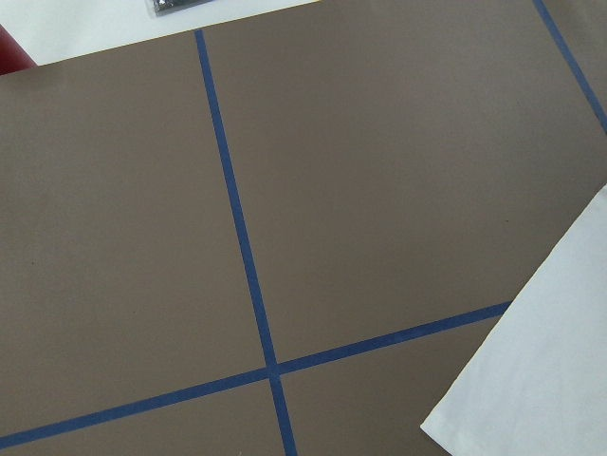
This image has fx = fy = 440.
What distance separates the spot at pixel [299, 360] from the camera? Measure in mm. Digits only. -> 402
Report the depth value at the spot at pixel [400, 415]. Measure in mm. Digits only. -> 385
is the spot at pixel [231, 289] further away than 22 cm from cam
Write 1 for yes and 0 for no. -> 1
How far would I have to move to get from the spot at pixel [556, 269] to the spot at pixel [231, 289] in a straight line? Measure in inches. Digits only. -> 12.2
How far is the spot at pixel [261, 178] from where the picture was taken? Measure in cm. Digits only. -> 46.0
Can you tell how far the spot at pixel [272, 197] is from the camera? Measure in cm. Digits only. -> 45.3
